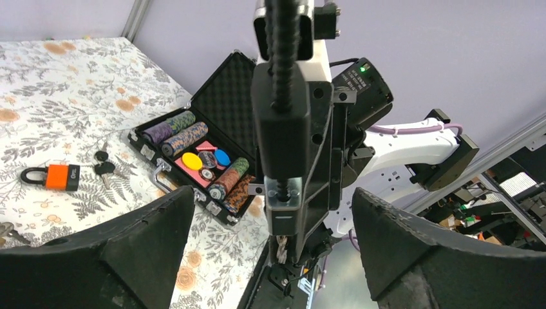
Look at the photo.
Am I right that the spot at (156, 168) is closer to the camera than the spot at (426, 185), or not?
Answer:
No
If I'm looking through this camera, how far away is the spot at (60, 127)? I need it in mm. No need to be exact.
Answer:
517 mm
Along the viewing direction, how far away is the spot at (332, 157)? I need it in mm. No need to be exact.
Answer:
215 mm
Depth estimate for the spot at (176, 296), please. I need it in mm. No need to be exact.
Answer:
446 mm
Give me the depth of the spot at (426, 101). I need it in mm. No need to be exact.
Answer:
733 mm
please estimate depth for the spot at (425, 71)
I need it in mm. No need to be exact.
Answer:
704 mm
Using depth, how far is the spot at (425, 71) from the spot at (156, 168)? I need it in mm. No need to be exact.
Answer:
691 mm
Measure the straight-line distance from the spot at (332, 157) to the spot at (60, 127). I need it in mm. No need to be exact.
Answer:
544 mm
